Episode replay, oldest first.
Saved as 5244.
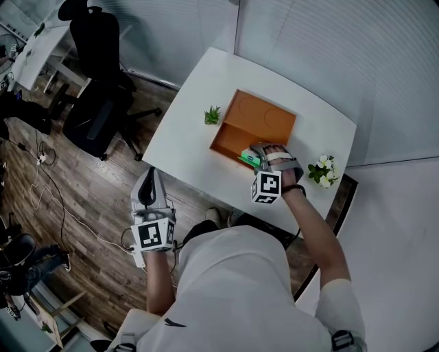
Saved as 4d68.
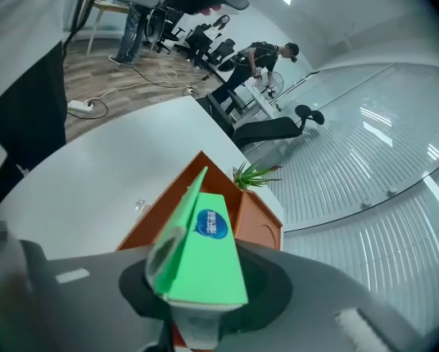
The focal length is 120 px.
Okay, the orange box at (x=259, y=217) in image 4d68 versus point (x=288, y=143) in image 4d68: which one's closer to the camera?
orange box at (x=259, y=217) in image 4d68
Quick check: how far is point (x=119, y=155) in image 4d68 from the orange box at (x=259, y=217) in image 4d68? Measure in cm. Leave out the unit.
27.0
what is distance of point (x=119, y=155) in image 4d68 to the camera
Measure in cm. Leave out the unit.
15.5
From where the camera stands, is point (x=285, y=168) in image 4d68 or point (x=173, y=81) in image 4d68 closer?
point (x=285, y=168) in image 4d68
